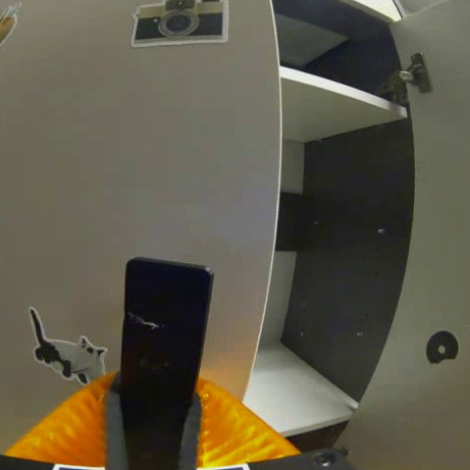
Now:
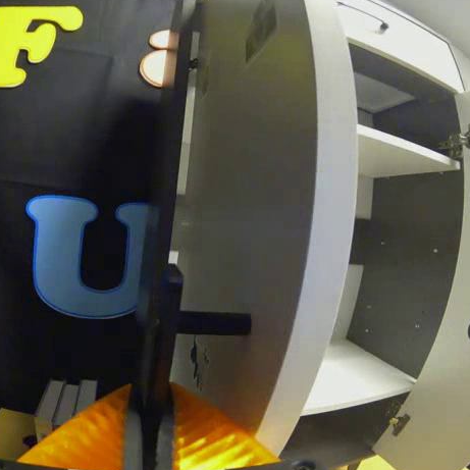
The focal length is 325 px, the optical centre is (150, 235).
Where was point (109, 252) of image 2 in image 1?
out of view
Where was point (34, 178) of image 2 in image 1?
out of view
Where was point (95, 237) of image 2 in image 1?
out of view
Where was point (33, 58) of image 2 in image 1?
out of view
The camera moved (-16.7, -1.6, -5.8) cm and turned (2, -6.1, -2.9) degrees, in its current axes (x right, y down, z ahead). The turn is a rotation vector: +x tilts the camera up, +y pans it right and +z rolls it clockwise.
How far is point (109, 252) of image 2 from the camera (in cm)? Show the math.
In image 1: out of view, so can't triangulate
Depth ≈ 70.4 cm
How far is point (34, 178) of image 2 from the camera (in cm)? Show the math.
In image 1: out of view, so can't triangulate
Depth ≈ 65.8 cm
